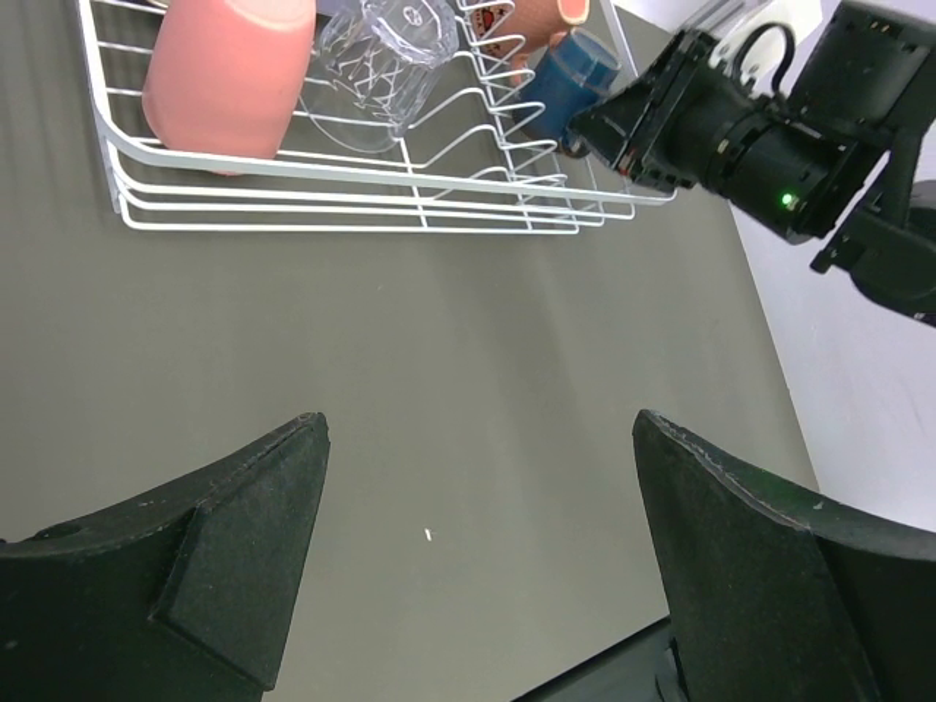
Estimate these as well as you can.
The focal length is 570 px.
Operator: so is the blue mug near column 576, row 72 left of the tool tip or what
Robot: nope
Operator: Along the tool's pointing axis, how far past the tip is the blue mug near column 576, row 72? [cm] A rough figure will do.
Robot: roughly 37 centimeters
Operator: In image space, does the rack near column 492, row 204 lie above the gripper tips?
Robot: yep
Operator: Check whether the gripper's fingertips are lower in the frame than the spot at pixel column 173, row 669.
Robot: nope
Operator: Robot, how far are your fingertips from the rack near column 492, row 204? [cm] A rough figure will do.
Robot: roughly 37 centimeters
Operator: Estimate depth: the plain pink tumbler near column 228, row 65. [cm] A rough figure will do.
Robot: roughly 26 centimeters
